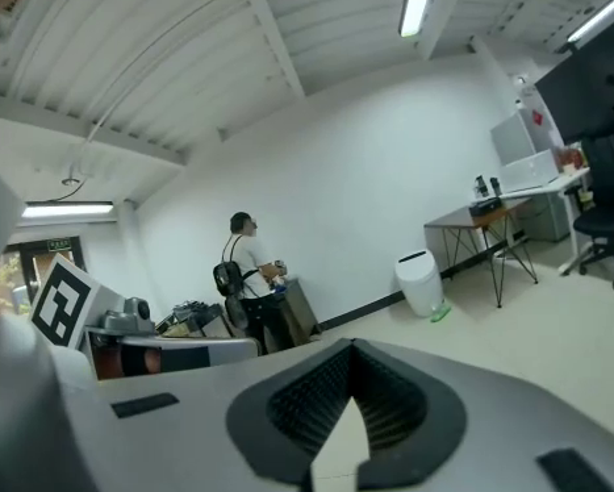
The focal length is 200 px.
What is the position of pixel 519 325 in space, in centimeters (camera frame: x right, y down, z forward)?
(138.9, 55.6, 81.8)

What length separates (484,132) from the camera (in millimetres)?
1651

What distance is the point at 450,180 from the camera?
184.7 centimetres

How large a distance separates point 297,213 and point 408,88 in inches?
80.45

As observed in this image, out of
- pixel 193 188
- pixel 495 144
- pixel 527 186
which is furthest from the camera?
pixel 193 188

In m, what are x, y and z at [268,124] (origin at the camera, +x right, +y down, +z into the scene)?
(-0.510, -1.469, 2.260)

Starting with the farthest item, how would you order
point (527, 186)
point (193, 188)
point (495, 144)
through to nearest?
point (193, 188) > point (495, 144) > point (527, 186)

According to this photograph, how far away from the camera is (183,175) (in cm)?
258.6

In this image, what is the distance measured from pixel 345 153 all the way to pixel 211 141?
177.4 cm

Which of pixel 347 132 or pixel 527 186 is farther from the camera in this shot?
pixel 347 132

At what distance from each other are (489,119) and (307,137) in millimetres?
2355

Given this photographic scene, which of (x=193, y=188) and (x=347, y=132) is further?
(x=193, y=188)

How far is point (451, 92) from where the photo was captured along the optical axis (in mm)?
1697

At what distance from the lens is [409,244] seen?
2032 mm

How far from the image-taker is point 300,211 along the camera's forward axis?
7.457 ft

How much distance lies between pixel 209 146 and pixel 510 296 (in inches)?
144.88

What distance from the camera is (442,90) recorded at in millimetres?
1725

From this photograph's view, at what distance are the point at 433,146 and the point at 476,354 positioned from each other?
2.135 metres

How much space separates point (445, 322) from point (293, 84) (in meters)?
2.820

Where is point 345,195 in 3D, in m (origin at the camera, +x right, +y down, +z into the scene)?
(0.410, -0.563, 2.142)

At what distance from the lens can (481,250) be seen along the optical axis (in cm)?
180.3

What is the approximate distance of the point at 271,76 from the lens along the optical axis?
188.0cm

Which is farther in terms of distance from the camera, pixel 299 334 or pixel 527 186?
pixel 299 334
